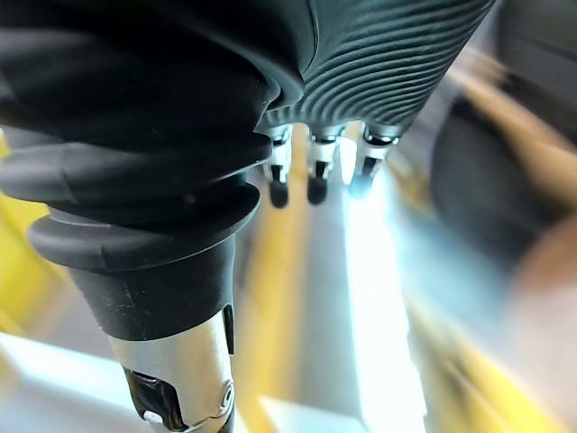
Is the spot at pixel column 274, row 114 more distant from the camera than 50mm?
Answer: yes
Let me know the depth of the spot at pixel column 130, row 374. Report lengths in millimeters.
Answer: 80
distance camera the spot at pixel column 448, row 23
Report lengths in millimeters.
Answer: 67
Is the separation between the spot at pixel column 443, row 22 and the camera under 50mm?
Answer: no
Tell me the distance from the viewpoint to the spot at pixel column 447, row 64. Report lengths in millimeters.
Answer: 88
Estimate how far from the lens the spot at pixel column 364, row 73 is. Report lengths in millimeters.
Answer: 87
